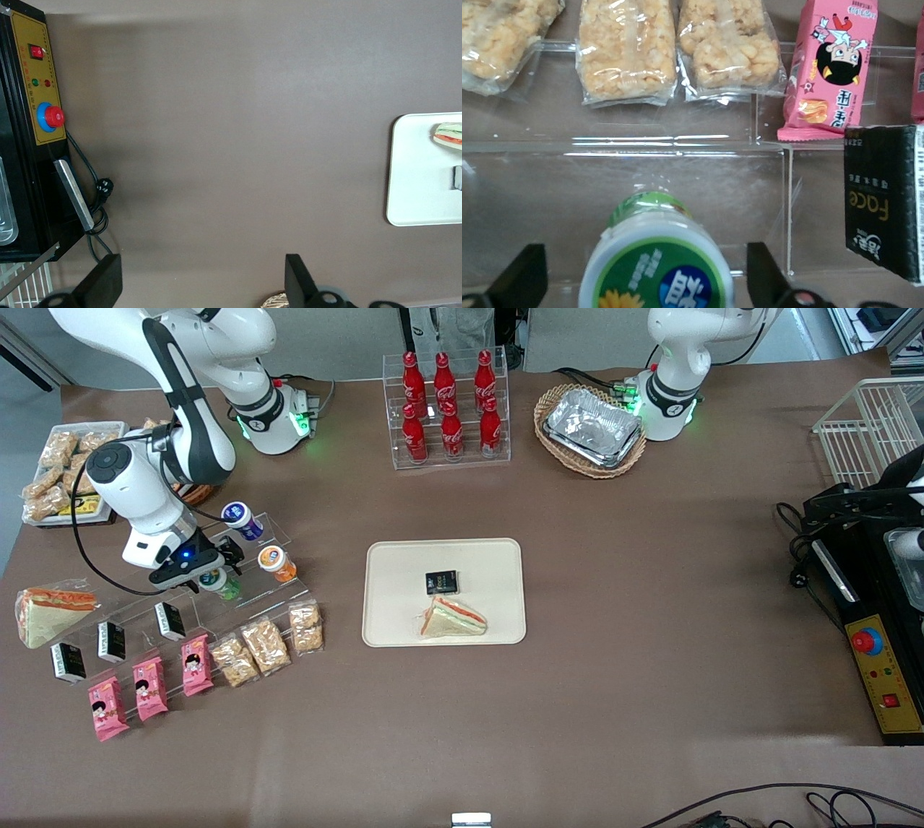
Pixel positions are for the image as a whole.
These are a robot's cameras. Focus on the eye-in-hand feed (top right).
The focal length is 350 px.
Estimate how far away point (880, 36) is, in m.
0.319
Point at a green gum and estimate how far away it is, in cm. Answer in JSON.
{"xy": [657, 280], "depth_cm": 11.9}
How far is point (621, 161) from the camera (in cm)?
28.6
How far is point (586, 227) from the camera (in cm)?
28.1
